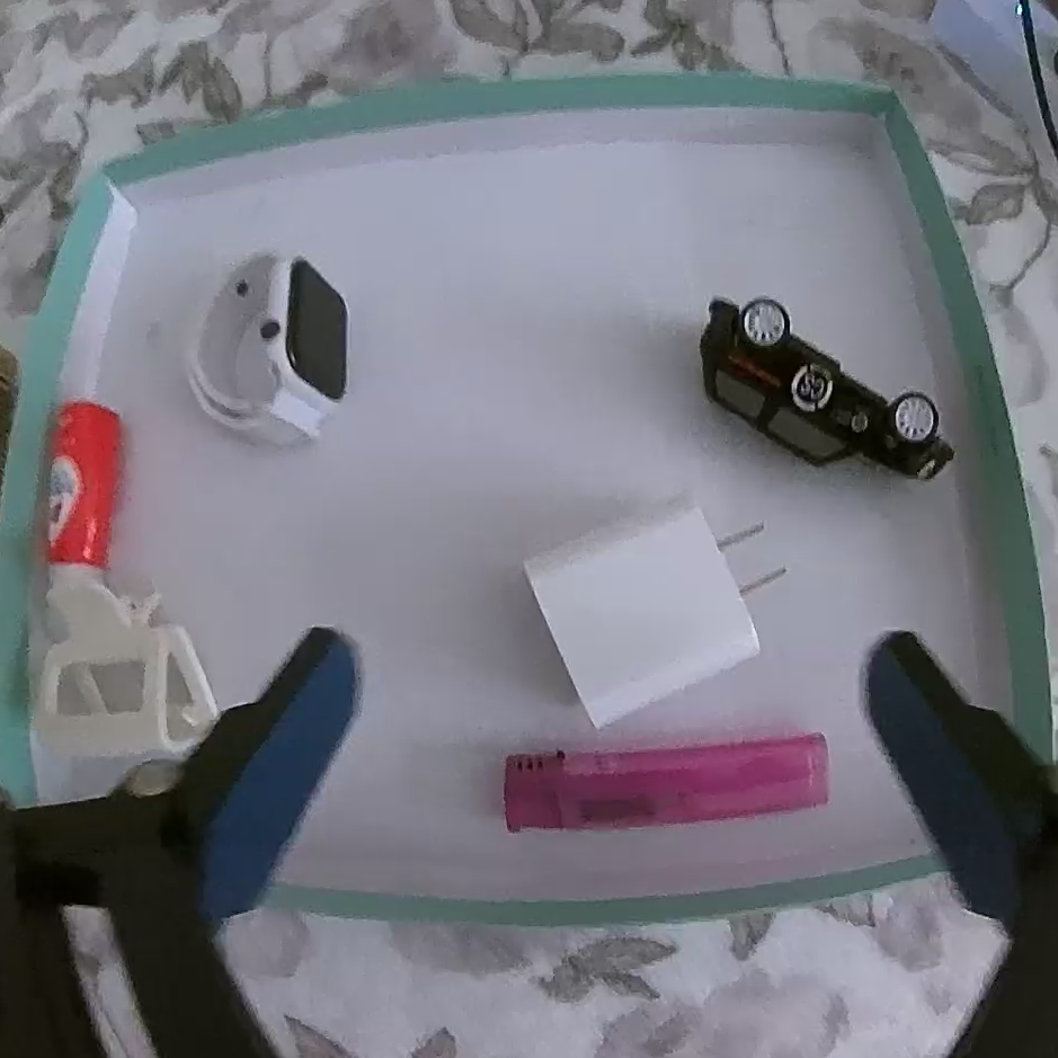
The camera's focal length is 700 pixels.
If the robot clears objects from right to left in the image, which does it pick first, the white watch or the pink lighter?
the pink lighter

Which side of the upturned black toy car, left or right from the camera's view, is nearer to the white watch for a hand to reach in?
left

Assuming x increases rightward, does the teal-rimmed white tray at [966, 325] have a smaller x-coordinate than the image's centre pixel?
no

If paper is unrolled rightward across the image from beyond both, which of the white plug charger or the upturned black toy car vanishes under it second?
the upturned black toy car

